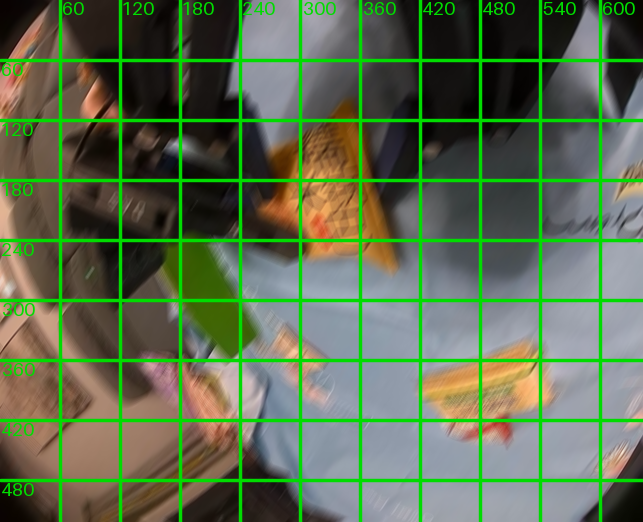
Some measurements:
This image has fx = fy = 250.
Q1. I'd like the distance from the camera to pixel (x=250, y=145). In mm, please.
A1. Roughly 76 mm

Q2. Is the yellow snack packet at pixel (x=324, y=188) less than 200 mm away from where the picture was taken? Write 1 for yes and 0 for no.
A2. 1

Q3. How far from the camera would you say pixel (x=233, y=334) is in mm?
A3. Roughly 341 mm

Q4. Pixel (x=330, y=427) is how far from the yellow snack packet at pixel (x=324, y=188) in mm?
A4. Roughly 537 mm

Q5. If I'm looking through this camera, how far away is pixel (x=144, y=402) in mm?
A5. Roughly 900 mm

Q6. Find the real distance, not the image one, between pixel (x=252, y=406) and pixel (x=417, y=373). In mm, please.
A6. Roughly 596 mm

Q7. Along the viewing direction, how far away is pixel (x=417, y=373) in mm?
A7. Roughly 182 mm

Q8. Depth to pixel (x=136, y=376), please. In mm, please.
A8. Roughly 794 mm

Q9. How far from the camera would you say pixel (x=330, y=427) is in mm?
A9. Roughly 458 mm

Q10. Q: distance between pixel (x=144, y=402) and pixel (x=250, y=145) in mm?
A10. Roughly 1483 mm

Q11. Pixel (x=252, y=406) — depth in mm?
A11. Roughly 596 mm

